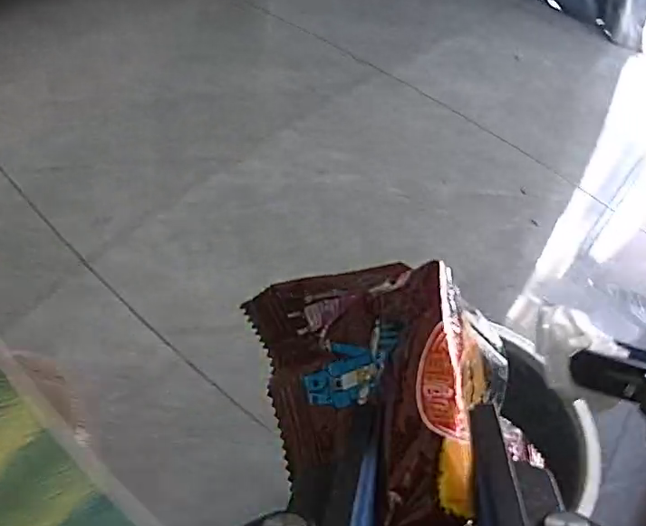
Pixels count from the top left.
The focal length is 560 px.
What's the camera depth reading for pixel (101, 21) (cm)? 126 centimeters.
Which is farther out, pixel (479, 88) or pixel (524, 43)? Pixel (524, 43).
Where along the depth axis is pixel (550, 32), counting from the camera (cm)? 160 centimeters.
